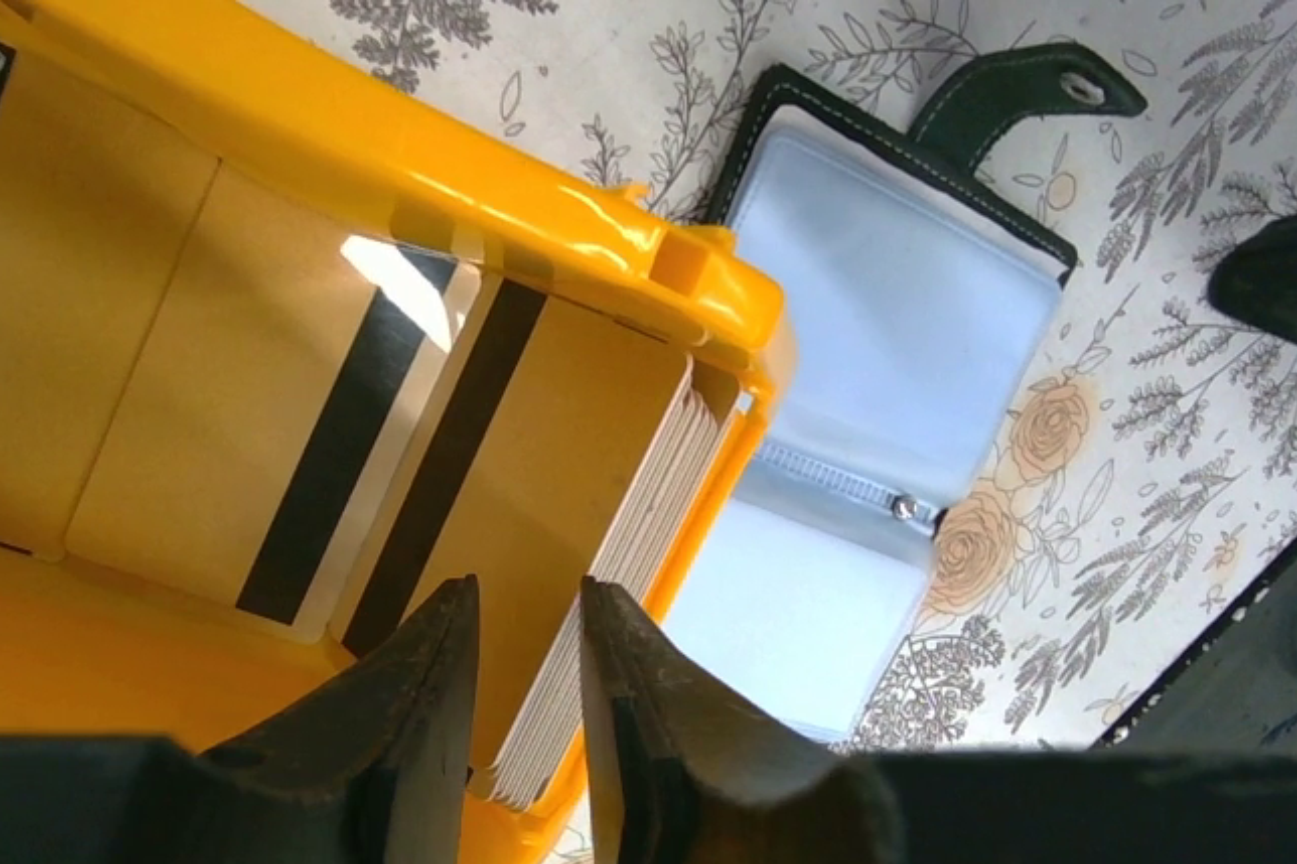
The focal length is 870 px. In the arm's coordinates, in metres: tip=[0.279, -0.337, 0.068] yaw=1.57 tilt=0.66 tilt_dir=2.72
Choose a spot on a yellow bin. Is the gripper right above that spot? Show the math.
Yellow bin: pixel (260, 111)
Where the gripper would land: (502, 561)
Error right in the picture ~ -0.039 m
Error up in the picture ~ 0.073 m
Picture right, in the arm's axes = (cos(yaw), sin(yaw)) = (cos(1.57), sin(1.57)) = (0.001, 1.000)
Picture up, in the arm's axes = (-sin(yaw), cos(yaw)) = (-1.000, 0.001)
Move = error right * picture right + error up * picture up = -0.039 * (0.001, 1.000) + 0.073 * (-1.000, 0.001) = (-0.073, -0.039) m
New position = tip + move = (0.279, -0.337) + (-0.073, -0.039) = (0.206, -0.376) m
Distance to move = sqrt((-0.073)**2 + (-0.039)**2) = 0.083 m
Lined up (within 0.02 m)? 0.083 >= 0.02, so no
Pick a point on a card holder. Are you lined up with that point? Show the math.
Card holder: pixel (917, 270)
Where the gripper would land: (502, 561)
Error right in the picture ~ 0.106 m
Error up in the picture ~ 0.053 m
Picture right, in the arm's axes = (cos(yaw), sin(yaw)) = (cos(1.57), sin(1.57)) = (0.001, 1.000)
Picture up, in the arm's axes = (-sin(yaw), cos(yaw)) = (-1.000, 0.001)
Move = error right * picture right + error up * picture up = 0.106 * (0.001, 1.000) + 0.053 * (-1.000, 0.001) = (-0.053, 0.106) m
New position = tip + move = (0.279, -0.337) + (-0.053, 0.106) = (0.226, -0.231) m
Distance to move = sqrt((-0.053)**2 + 0.106**2) = 0.119 m
Lined up (within 0.02 m)? 0.119 >= 0.02, so no
